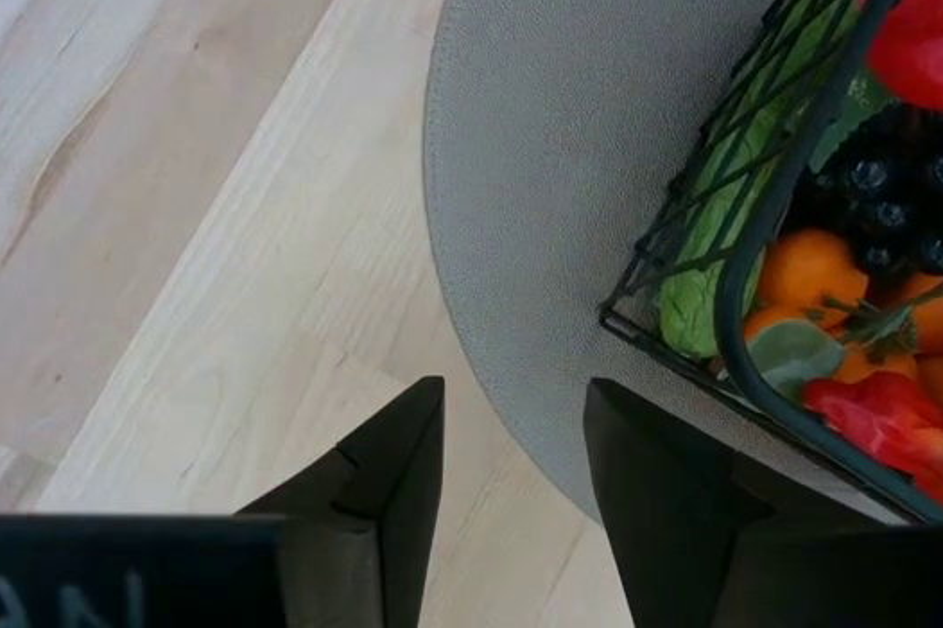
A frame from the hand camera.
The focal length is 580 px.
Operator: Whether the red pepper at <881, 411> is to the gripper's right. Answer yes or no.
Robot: yes
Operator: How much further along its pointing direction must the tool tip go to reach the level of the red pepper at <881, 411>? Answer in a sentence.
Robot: In the pointing direction, the distance still to close between the jaws and the red pepper at <881, 411> is 5.5 cm.
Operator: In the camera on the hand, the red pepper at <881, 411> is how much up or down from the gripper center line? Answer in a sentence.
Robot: In the gripper frame, the vertical correction needed to align with the red pepper at <881, 411> is 3.1 cm down.
